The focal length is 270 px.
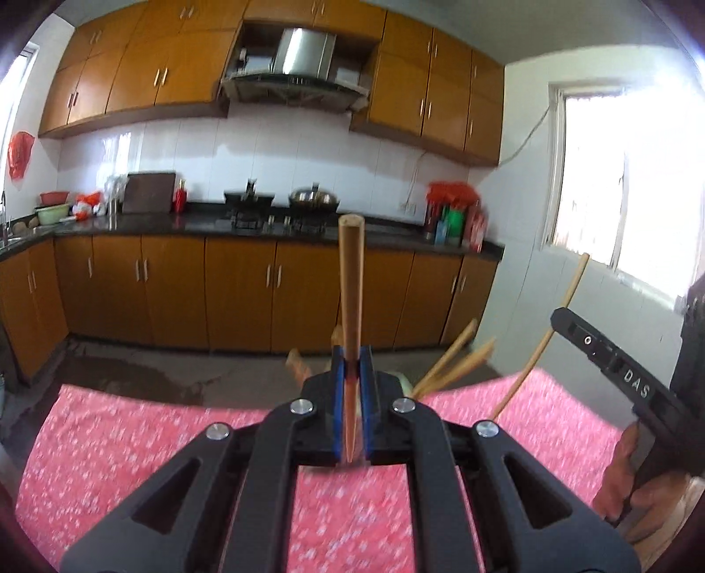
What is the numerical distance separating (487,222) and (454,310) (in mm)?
723

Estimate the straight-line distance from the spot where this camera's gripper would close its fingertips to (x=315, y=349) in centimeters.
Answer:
144.4

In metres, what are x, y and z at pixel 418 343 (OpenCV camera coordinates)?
(0.448, 0.370, 1.737)

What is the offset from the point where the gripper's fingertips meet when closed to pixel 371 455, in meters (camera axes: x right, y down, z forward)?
(0.006, 0.013, -0.064)

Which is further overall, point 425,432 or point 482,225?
point 482,225

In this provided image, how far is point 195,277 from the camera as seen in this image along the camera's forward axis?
1174 mm

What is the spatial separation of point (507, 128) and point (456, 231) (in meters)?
0.932

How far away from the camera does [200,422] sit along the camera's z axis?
1.110 ft

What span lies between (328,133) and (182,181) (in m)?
1.008

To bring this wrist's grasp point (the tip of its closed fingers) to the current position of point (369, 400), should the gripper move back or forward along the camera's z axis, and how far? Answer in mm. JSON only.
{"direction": "back", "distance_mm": 49}

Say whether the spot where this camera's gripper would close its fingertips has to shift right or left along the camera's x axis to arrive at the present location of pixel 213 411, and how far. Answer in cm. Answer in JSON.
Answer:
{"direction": "left", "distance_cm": 22.3}

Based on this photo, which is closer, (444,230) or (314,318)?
(314,318)

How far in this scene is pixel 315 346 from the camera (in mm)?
1519

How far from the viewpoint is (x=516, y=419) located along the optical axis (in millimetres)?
442

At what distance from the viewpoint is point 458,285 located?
1.645m

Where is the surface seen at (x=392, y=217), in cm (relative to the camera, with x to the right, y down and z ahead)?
(30.4, -51.8, 192.6)

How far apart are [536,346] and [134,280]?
7.600ft

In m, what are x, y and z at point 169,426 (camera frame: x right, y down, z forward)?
(-0.279, 0.213, 0.306)

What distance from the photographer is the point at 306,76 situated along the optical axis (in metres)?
1.062

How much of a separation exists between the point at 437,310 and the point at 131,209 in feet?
7.021

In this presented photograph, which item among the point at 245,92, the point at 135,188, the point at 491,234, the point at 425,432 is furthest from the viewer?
the point at 491,234

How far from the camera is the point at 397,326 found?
5.335ft

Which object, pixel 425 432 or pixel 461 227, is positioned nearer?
pixel 425 432

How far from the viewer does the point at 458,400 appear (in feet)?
1.644

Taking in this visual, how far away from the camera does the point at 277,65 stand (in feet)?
3.608

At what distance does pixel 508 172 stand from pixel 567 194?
1.569 feet

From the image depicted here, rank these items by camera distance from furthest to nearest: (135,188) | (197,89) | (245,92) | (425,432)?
1. (135,188)
2. (245,92)
3. (197,89)
4. (425,432)
